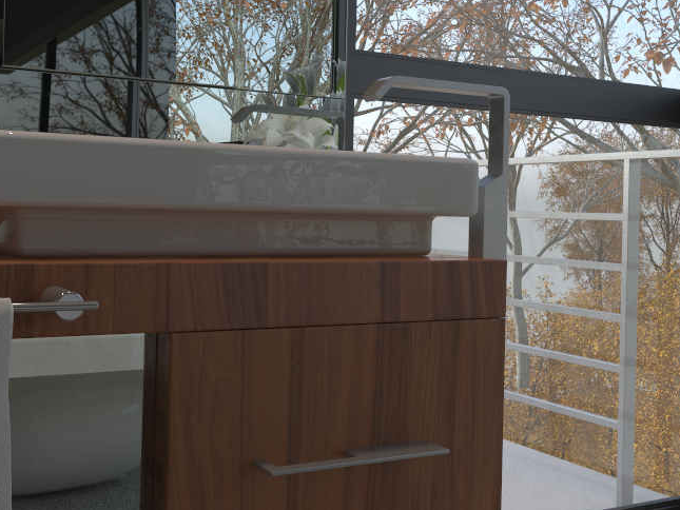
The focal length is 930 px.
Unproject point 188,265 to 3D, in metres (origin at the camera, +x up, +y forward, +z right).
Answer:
(-0.01, 1.11, -0.18)

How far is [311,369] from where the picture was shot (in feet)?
3.95

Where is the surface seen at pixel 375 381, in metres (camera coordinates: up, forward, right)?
(-0.17, 1.25, 0.05)

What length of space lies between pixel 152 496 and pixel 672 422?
35.8m

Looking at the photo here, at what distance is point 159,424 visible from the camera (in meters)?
1.14

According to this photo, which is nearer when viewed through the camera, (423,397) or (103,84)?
(423,397)

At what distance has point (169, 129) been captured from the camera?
1572mm

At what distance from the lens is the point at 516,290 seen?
104ft

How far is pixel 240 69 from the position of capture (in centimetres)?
163

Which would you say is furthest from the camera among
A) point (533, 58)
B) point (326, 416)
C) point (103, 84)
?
point (533, 58)

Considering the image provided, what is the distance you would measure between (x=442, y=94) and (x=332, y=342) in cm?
82

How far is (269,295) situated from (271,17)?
68 centimetres

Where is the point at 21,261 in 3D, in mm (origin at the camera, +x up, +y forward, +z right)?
(-8, 1035, -354)

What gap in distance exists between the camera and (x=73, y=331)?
1048 millimetres

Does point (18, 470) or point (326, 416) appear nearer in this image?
point (18, 470)

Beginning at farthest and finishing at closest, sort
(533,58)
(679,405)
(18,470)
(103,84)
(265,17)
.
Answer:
(679,405) → (533,58) → (265,17) → (103,84) → (18,470)

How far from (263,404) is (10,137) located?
1.45 ft

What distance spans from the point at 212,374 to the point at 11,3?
70 centimetres

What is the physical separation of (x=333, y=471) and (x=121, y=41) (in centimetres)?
77

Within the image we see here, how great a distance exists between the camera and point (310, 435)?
1209mm

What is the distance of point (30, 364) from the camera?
1.07 metres

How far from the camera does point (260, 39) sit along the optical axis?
165 cm

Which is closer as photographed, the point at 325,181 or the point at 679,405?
the point at 325,181
